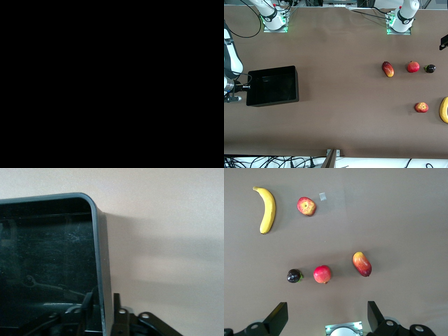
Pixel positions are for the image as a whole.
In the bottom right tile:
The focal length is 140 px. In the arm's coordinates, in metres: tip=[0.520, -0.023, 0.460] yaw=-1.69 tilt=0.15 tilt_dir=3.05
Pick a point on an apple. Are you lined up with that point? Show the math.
Apple: at (306, 206)
Spot straight below the gripper: (334, 242)
Offset right in the picture ≈ -0.103 m
Offset up in the picture ≈ 0.155 m
Picture right, in the arm's axes = (cos(yaw), sin(yaw)) = (cos(-1.69), sin(-1.69)) = (-0.119, -0.993)
Picture up, in the arm's axes = (-sin(yaw), cos(yaw)) = (0.993, -0.119)
Move = offset right × picture right + offset up × picture up = -0.103 × (-0.119, -0.993) + 0.155 × (0.993, -0.119) = (0.166, 0.084) m
New position = tip + move = (0.520, -0.023) + (0.166, 0.084) = (0.686, 0.061) m
Distance to move = √(0.166² + 0.084²) = 0.186 m
Lined up (within 0.02 m)? 0.186 ≥ 0.02, so no
